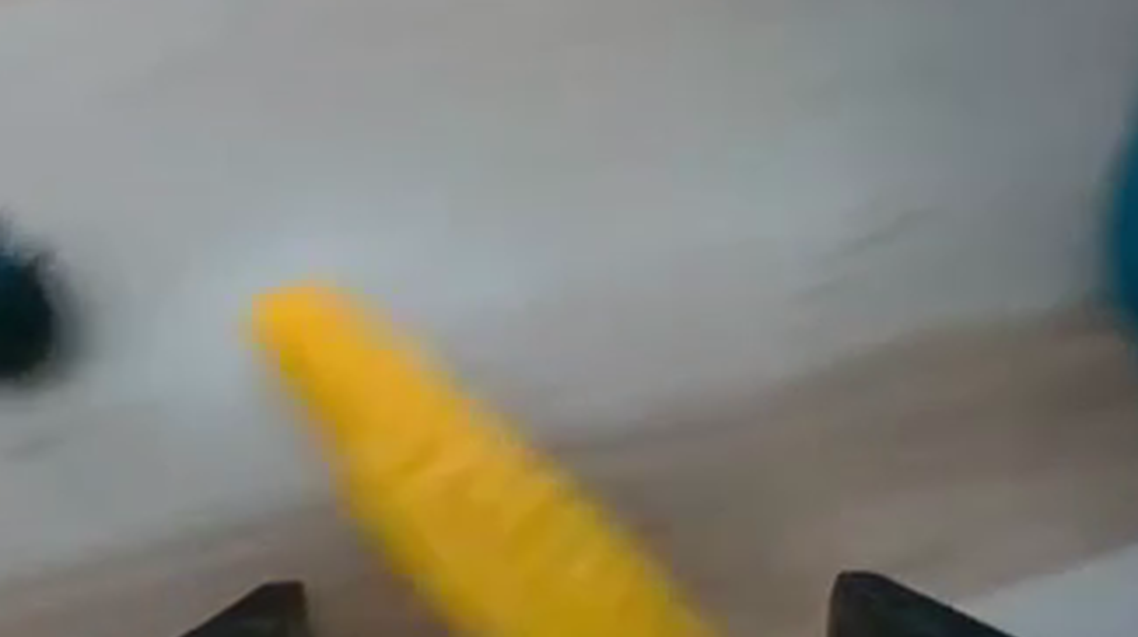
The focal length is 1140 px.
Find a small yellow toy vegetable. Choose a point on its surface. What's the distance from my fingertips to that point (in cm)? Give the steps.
Where the fingertips would meet: at (564, 629), depth: about 11.0 cm
Small yellow toy vegetable: at (516, 540), depth: about 10.2 cm
Forward = object depth - fingertip depth = 10.2 - 11.0 = -0.8 cm
Right of the fingertips: about -0.5 cm
Down from the fingertips: about -0.9 cm
Distance = sqrt(forward^2 + right^2 + down^2) = sqrt((-0.8)^2 + (-0.5)^2 + (-0.9)^2) = 1.3 cm
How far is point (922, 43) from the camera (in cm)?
12.6
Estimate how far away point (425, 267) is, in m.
0.119
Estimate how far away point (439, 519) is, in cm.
10.2
